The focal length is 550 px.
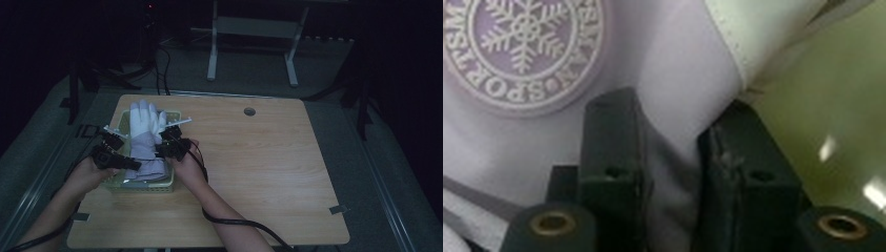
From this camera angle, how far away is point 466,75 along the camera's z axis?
90mm

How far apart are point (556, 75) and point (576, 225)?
32 millimetres

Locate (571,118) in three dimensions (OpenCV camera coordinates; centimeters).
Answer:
(-1.7, -0.1, 9.7)

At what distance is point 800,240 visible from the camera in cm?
7.3

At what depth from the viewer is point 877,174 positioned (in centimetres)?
19.8

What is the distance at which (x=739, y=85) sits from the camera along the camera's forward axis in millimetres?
95

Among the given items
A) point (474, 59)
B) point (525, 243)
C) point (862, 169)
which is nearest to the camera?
point (525, 243)

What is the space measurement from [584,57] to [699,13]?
0.80 inches

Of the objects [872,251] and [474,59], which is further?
[474,59]

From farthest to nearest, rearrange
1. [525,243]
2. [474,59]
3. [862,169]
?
[862,169] → [474,59] → [525,243]

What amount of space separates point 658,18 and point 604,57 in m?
0.011

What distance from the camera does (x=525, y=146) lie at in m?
0.096

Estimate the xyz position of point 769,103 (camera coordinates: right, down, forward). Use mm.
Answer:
(40, -9, 217)

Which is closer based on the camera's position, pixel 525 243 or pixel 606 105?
pixel 525 243

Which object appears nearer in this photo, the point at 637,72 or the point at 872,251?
the point at 872,251

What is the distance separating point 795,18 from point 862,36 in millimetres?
142

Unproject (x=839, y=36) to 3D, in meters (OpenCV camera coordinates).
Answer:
(0.068, -0.035, 0.224)

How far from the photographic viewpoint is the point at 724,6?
3.53 inches

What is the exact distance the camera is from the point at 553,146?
0.097 metres

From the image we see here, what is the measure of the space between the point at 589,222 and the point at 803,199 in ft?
0.101

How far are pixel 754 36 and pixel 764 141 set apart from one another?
17mm

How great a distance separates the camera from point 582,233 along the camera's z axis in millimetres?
69

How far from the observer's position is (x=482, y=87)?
91 millimetres
